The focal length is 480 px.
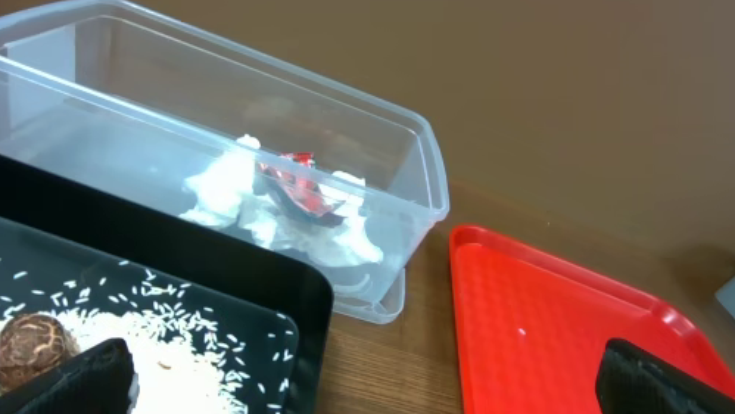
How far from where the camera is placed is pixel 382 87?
0.592 m

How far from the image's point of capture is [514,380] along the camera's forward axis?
1.197 ft

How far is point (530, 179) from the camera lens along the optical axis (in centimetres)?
64.7

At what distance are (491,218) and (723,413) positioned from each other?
53.2cm

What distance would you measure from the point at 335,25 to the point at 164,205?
1.063ft

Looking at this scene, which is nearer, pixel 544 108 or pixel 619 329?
pixel 619 329

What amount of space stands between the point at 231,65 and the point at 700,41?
527mm

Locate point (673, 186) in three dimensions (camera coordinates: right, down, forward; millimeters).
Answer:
(417, -28, 642)

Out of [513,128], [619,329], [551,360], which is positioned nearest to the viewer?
[551,360]

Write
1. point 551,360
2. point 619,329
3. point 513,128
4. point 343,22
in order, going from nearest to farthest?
point 551,360
point 619,329
point 343,22
point 513,128

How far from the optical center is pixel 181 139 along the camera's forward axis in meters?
0.288

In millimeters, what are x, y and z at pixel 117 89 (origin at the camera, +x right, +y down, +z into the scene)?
(-239, -112, 451)

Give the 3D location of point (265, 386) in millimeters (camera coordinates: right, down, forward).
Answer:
(-59, 105, 281)

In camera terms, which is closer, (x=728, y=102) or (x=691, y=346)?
(x=691, y=346)

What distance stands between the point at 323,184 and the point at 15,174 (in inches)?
7.59

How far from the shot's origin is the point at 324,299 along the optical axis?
1.015ft

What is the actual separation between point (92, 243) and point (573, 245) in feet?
1.765

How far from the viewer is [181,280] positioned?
12.62 inches

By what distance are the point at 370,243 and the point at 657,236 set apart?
55.1 centimetres

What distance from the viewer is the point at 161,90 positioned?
45.3 cm

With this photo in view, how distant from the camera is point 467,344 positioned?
1.242ft

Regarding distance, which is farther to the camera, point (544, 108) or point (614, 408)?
point (544, 108)

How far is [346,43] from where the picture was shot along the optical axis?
566 millimetres
